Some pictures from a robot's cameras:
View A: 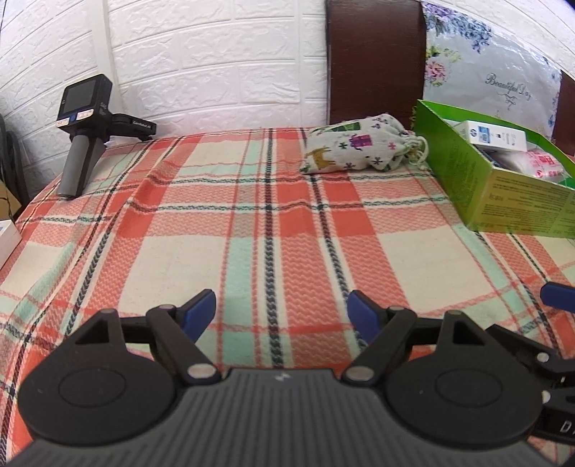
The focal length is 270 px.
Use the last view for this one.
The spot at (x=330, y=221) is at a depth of 21.9 cm.
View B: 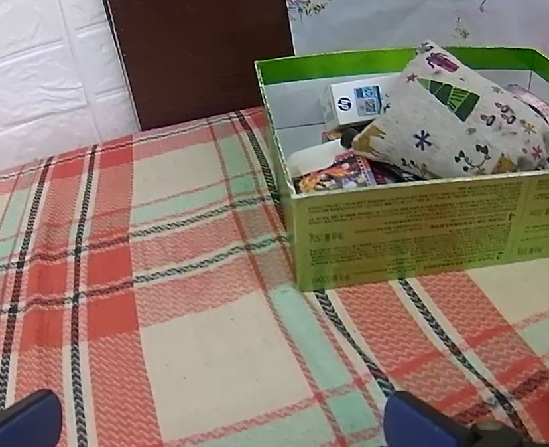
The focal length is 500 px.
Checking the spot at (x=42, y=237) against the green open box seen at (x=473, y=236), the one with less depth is the green open box seen at (x=473, y=236).
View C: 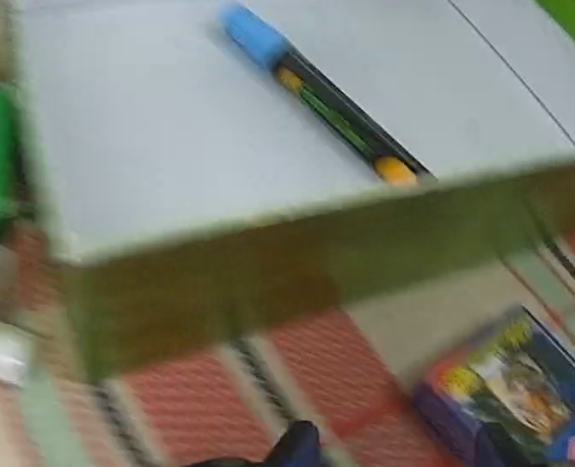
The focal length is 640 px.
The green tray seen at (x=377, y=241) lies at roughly 18.6 cm from the camera.
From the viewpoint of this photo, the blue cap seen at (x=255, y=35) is 28.4 cm away.
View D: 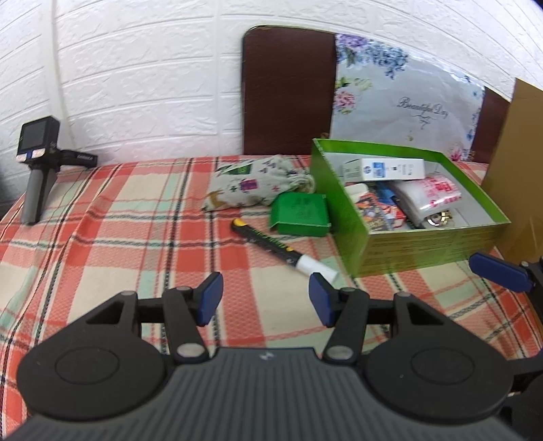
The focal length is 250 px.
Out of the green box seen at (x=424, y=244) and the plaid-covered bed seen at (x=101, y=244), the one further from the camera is the plaid-covered bed.
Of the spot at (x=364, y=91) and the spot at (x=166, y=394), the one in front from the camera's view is the spot at (x=166, y=394).
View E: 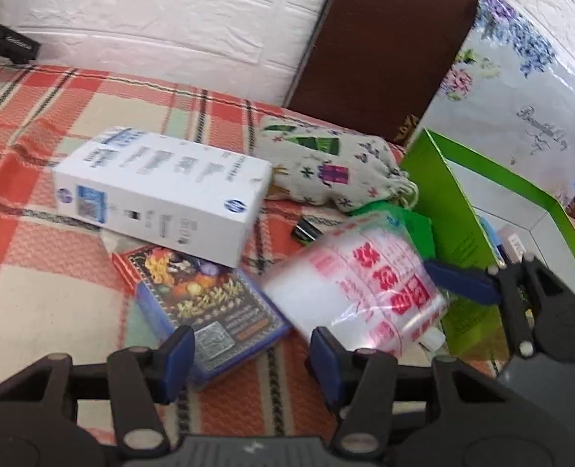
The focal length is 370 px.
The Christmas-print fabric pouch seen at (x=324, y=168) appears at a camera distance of 26.0 cm.
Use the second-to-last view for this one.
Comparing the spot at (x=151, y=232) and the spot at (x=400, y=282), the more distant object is the spot at (x=151, y=232).
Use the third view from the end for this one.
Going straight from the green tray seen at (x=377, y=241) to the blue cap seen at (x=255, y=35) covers 14.2 cm.
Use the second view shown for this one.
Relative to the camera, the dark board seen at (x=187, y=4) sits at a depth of 43.1 cm.
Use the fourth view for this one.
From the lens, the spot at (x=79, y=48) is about 28.1 cm away.
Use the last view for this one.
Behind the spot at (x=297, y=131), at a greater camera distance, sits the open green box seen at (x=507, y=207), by 12.1 cm.
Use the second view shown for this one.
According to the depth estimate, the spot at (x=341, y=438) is 20.1 cm from the camera.
